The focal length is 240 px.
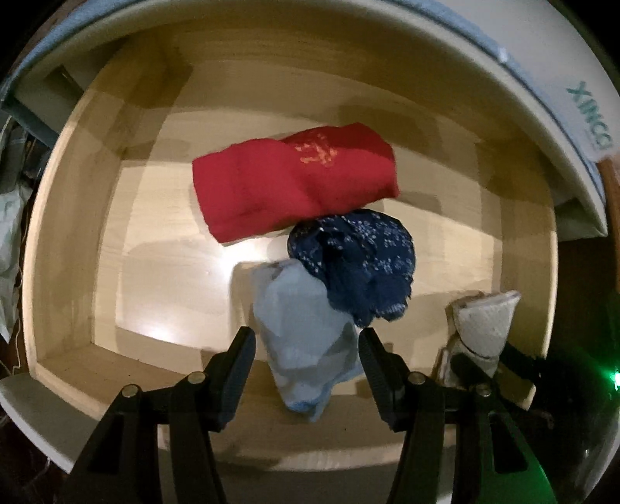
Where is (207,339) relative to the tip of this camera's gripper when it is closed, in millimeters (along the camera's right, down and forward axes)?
(-70, 16, 22)

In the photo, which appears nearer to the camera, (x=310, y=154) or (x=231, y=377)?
(x=231, y=377)

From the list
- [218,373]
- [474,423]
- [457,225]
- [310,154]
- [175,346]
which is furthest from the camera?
[457,225]

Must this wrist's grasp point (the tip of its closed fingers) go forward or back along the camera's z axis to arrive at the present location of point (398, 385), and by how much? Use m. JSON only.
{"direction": "back", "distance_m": 0.060}

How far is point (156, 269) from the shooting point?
14.9 centimetres

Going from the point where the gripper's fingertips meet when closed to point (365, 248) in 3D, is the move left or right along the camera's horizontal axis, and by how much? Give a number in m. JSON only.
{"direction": "right", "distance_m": 0.032}

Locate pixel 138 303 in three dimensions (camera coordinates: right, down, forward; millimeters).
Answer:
(-125, 27, 145)

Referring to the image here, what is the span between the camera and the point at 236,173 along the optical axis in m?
0.114

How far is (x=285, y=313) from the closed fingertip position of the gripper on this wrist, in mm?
19

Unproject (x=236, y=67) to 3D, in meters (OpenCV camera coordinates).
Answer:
(-0.066, -0.189, 0.160)

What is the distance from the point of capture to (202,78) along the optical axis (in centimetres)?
15.5

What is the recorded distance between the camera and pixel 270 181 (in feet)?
0.384

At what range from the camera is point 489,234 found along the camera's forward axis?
7.44 inches

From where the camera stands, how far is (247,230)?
0.134 m

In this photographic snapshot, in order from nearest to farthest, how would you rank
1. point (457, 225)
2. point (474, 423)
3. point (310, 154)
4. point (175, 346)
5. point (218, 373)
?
point (474, 423) → point (218, 373) → point (310, 154) → point (175, 346) → point (457, 225)

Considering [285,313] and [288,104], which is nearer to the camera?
[285,313]

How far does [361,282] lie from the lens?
0.392 feet

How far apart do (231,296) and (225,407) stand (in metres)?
0.095

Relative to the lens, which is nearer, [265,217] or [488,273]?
[265,217]

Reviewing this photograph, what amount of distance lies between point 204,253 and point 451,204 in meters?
0.210

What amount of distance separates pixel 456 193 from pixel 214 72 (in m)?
0.256

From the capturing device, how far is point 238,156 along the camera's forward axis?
115mm

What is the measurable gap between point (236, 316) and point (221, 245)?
1.95 inches

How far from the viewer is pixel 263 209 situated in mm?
123

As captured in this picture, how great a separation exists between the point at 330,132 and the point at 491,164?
21.6 centimetres

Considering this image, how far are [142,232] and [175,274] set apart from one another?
44 millimetres

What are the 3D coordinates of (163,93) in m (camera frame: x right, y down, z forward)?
(-0.135, -0.163, 0.149)
